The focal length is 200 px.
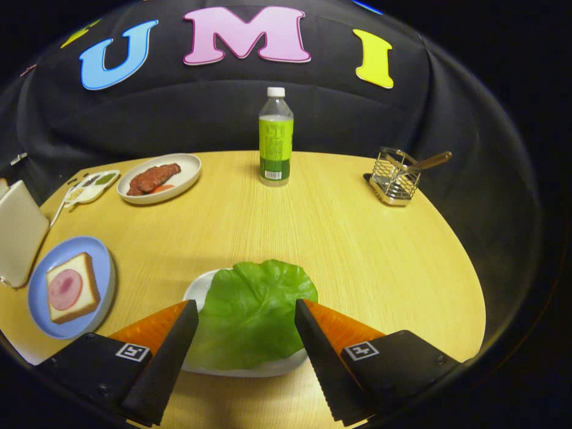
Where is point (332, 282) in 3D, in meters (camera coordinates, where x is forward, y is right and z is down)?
(0.221, 0.058, 0.090)

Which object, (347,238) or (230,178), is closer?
(347,238)

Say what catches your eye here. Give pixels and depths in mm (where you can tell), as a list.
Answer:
- toaster (10, 234)
- white tray (196, 289): 183 mm
- blue plate (100, 252): 188 mm
- leafy greens (251, 313): 149 mm

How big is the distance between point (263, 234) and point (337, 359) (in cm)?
22.3

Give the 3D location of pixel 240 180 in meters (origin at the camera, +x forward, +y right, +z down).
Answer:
(0.400, -0.092, -0.080)

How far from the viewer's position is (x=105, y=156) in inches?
19.43

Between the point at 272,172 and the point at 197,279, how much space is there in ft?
0.81

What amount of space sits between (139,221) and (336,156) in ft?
1.72

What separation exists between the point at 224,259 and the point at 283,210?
134mm

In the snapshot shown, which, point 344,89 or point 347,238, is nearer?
point 347,238

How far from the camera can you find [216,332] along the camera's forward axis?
133 mm

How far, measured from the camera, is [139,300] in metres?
0.17

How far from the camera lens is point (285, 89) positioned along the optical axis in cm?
47.2

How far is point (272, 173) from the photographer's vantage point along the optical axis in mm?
361

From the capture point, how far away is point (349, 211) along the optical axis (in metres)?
0.34

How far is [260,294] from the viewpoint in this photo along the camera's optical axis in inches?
6.41

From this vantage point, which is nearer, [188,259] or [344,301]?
[344,301]

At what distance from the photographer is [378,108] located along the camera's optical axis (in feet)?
1.74
